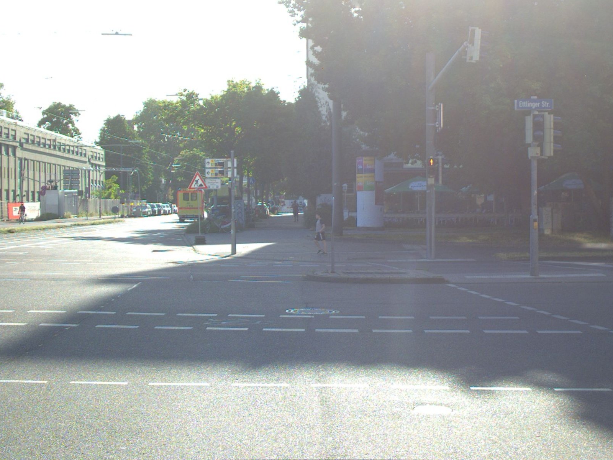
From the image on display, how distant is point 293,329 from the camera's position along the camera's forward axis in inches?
652

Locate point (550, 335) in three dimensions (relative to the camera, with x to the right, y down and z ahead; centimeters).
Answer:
(299, 129, 1610)

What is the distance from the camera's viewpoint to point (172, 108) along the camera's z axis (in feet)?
259

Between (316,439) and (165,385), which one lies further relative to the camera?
(165,385)

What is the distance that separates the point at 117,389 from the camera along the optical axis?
11.2 metres

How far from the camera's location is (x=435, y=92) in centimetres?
4531

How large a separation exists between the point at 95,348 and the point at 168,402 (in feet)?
12.6

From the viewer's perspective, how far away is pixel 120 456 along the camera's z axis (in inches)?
328

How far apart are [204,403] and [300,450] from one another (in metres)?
2.24

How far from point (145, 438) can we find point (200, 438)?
37cm

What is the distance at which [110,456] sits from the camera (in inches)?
328

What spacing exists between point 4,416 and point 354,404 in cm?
274

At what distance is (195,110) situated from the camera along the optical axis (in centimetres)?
7897

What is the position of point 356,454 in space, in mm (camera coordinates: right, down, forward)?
(322, 1421, 8379)

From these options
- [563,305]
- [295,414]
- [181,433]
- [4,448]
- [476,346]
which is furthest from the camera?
[563,305]

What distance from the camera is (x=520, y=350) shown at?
14.6 m

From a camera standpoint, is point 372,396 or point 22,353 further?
point 22,353

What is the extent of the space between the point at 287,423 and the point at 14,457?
2.19 meters

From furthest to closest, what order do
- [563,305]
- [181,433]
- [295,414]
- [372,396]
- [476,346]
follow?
[563,305] > [476,346] > [372,396] > [295,414] > [181,433]

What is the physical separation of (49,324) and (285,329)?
300 cm

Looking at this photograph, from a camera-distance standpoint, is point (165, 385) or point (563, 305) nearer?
point (165, 385)

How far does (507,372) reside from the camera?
12.7 meters

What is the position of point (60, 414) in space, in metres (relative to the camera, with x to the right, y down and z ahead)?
(-1.83, 1.36, 9.77)
